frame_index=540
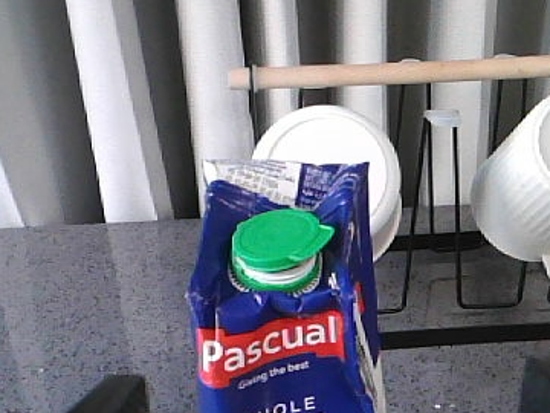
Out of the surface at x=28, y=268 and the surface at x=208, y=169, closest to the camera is the surface at x=208, y=169.
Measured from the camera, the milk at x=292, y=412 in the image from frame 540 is 254 millimeters away.
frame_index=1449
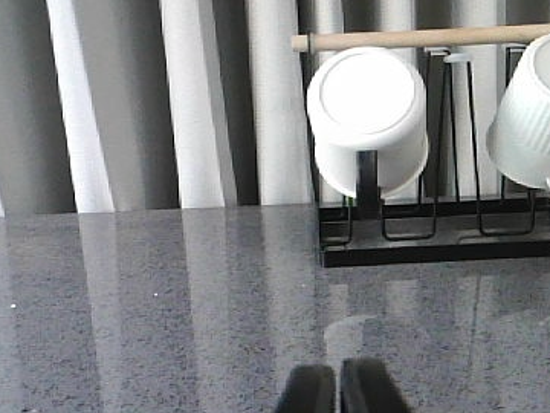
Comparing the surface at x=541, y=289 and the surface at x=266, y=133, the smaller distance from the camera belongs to the surface at x=541, y=289.
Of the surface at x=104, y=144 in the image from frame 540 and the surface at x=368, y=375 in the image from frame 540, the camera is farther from the surface at x=104, y=144 in the image from frame 540.
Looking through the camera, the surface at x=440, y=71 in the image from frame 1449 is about 708 millimeters away.
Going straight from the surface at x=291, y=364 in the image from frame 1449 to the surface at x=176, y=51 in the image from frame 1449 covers 407 millimeters.
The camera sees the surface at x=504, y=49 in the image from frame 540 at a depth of 620 millimeters.
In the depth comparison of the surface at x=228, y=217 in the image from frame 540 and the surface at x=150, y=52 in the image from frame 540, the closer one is the surface at x=228, y=217 in the image from frame 540.
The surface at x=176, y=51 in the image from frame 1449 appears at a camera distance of 746 millimeters.
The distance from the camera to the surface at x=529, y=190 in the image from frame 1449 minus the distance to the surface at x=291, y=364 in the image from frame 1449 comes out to 188 millimeters.
